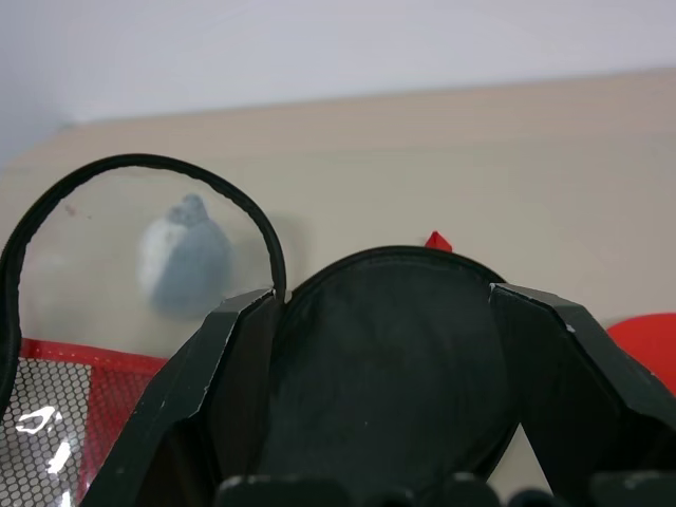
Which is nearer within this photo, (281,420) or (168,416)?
(168,416)

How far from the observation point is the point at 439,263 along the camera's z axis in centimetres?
28.9

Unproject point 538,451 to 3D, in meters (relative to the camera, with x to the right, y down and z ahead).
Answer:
(0.039, 0.038, 0.079)

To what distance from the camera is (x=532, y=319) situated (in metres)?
0.082

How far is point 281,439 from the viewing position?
0.222 metres

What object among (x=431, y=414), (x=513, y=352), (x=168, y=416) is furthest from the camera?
(x=431, y=414)

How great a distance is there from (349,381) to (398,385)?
0.094ft

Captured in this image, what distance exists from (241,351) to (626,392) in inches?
2.39

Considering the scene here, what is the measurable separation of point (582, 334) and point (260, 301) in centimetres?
6.0

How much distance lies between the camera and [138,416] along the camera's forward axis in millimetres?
59

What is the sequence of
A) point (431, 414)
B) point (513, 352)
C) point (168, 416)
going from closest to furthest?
point (168, 416), point (513, 352), point (431, 414)

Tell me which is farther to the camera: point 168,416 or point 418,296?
point 418,296

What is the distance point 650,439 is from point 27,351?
0.896ft

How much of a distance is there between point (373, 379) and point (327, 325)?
0.157 ft

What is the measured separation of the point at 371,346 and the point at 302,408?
55 mm

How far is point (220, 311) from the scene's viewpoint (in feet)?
0.257

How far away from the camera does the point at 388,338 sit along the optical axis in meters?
0.258

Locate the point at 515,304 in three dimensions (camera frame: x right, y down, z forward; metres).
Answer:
(0.040, 0.011, 0.089)

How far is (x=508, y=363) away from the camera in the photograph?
93mm

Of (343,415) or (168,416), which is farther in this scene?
(343,415)

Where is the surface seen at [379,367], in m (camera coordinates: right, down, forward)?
(0.028, 0.067, 0.246)

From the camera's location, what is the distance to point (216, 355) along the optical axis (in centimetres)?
6.7

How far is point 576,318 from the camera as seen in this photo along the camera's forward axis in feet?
0.241
